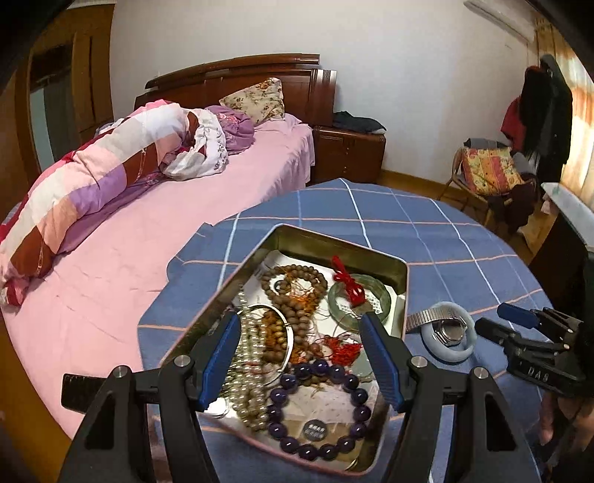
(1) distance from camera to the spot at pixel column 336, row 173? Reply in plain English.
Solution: The scene depth at the spot at pixel column 336, row 173 is 5.4 ft.
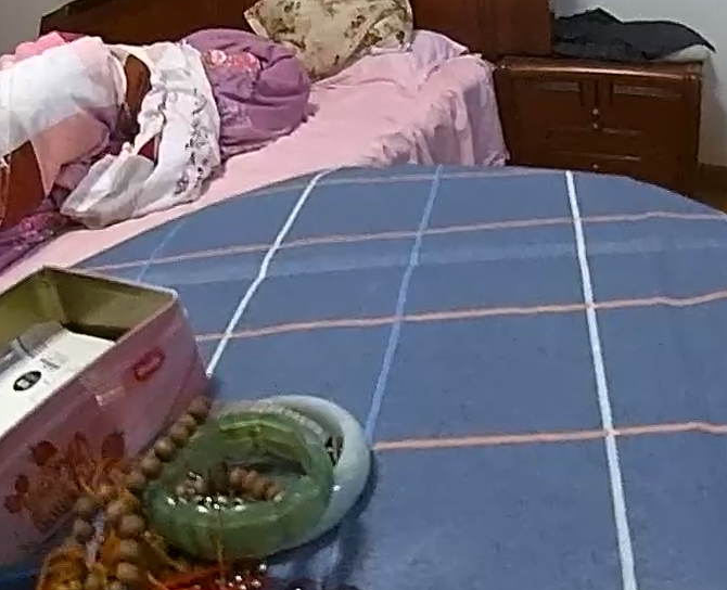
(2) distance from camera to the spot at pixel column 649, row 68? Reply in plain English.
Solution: The scene depth at the spot at pixel column 649, row 68 is 5.0 ft.
